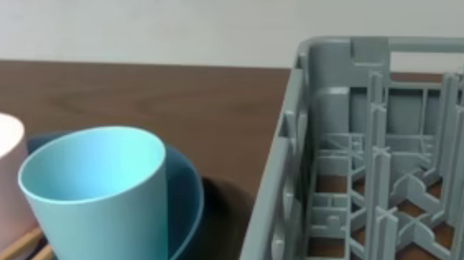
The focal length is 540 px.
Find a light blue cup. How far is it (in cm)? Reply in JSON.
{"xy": [91, 176], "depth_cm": 31.6}
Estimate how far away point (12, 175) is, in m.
0.301
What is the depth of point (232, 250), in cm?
35.7
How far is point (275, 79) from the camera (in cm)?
59.2
